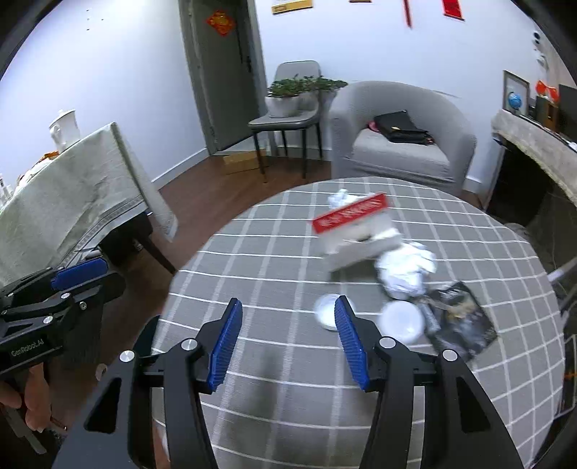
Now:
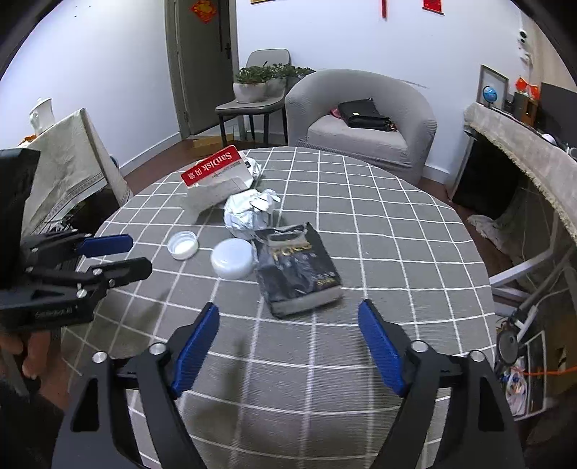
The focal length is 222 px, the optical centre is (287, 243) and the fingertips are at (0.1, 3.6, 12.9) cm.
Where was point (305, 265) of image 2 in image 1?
[476, 325]
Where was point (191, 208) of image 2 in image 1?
[332, 264]
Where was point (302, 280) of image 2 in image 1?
[477, 339]
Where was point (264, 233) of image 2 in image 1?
[436, 296]
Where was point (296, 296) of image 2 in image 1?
[475, 353]
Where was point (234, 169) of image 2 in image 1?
[377, 218]
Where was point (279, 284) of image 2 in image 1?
[463, 347]
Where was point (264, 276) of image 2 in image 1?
[449, 342]
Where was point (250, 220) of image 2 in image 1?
[419, 283]
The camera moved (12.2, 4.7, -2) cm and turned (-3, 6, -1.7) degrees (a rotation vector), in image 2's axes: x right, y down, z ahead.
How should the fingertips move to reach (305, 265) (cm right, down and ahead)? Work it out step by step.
Same point in image 1: (476, 325)
Lens distortion: too large to triangulate
Depth by eye ≈ 15.7 cm
Right of the camera = (x − centre x) × depth / focal length = (305 − 287) × 15.7 / 222 = 1.3 cm
Down from the camera = (y − centre y) × depth / focal length = (265 − 243) × 15.7 / 222 = 1.6 cm
From the fingertips = (right, down, depth) − fingertips = (1.3, 1.6, 15.7) − (0.1, 3.6, 12.9) = (1.2, -2.0, 2.8) cm
Between the fingers? no
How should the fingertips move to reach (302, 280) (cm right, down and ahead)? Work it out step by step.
Same point in image 1: (477, 339)
Lens distortion: too large to triangulate
Depth by eye ≈ 14.9 cm
Right of the camera = (x − centre x) × depth / focal length = (302 − 287) × 14.9 / 222 = 1.0 cm
Down from the camera = (y − centre y) × depth / focal length = (280 − 243) × 14.9 / 222 = 2.5 cm
From the fingertips = (right, down, depth) − fingertips = (1.0, 2.5, 14.9) − (0.1, 3.6, 12.9) = (0.9, -1.1, 2.0) cm
Between the fingers? no
